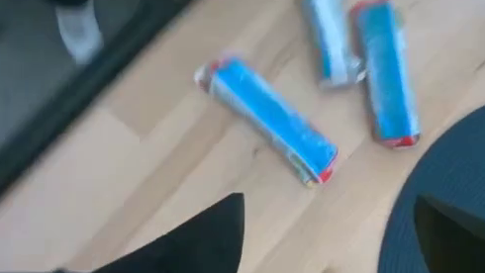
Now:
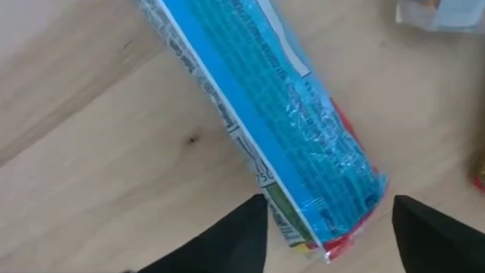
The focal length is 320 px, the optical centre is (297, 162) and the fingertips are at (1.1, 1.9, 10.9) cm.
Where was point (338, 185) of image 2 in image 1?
[317, 150]
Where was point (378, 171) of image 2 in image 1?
[332, 143]
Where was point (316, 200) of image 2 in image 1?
[311, 156]
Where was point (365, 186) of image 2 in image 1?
[328, 149]
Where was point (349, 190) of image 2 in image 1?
[323, 151]
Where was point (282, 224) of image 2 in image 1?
[299, 172]
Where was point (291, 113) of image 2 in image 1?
[292, 126]
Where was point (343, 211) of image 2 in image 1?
[323, 159]
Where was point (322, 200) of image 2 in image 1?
[313, 156]
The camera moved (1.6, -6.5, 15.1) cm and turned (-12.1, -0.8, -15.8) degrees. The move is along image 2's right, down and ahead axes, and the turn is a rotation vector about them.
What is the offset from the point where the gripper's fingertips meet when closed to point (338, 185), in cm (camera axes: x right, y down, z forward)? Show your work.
In image 1: (317, 150)
Lens distortion: small
With the camera's turn undone = (317, 150) rotated by (12.1, 0.8, 15.8) degrees = (334, 88)
Shift in y = 88 - 185 = -97 px
Pixels from centre = 88 - 162 = -74 px
Depth = (focal length * move down - pixels from centre * move ahead) / shift = (320 * (-6.5) - (-74) * 15.1) / (-97) = (-2080 - (-1117.4)) / (-97) = -962.6 / (-97) = 9.9 cm
Right of the camera = (x - centre x) * depth / focal length = (338 - 297) * 9.9 / 320 = 1.3 cm
Down from the camera = (y - centre y) * depth / focal length = (185 - 162) * 9.9 / 320 = 0.7 cm
From the fingertips = (right, down, depth) - fingertips = (1.3, 0.7, 9.9) - (1.1, 1.9, 10.9) = (0.2, -1.2, -1.0) cm
Would closing now pinch that exact spot? maybe
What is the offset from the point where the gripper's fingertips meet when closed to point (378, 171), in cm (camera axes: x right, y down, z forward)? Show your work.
In image 1: (332, 143)
Lens distortion: small
With the camera's turn undone = (332, 143) rotated by (12.1, 0.8, 15.8) degrees = (351, 86)
Shift in y = 86 - 171 = -85 px
Pixels from centre = 86 - 162 = -76 px
Depth = (focal length * move down - pixels from centre * move ahead) / shift = (320 * (-6.5) - (-76) * 15.1) / (-85) = (-2080 - (-1147.6)) / (-85) = -932.4 / (-85) = 11.0 cm
Right of the camera = (x - centre x) * depth / focal length = (378 - 297) * 11.0 / 320 = 2.8 cm
Down from the camera = (y - centre y) * depth / focal length = (171 - 162) * 11.0 / 320 = 0.3 cm
From the fingertips = (right, down, depth) - fingertips = (2.8, 0.3, 11.0) - (1.1, 1.9, 10.9) = (1.7, -1.6, 0.1) cm
Would closing now pinch that exact spot? maybe
